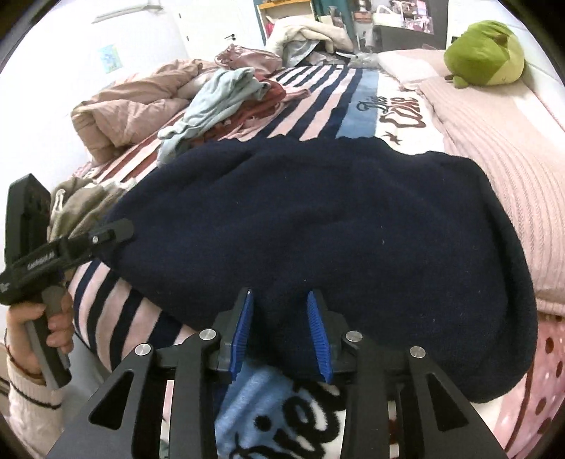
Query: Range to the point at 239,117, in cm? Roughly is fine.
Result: about 40 centimeters
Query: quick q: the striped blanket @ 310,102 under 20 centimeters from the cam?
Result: nope
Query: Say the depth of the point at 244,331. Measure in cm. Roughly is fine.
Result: about 9 centimeters
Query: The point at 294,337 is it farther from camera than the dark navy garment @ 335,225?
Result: nope
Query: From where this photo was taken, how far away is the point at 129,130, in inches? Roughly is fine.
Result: about 21 inches
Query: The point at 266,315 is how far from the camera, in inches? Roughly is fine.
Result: about 5 inches
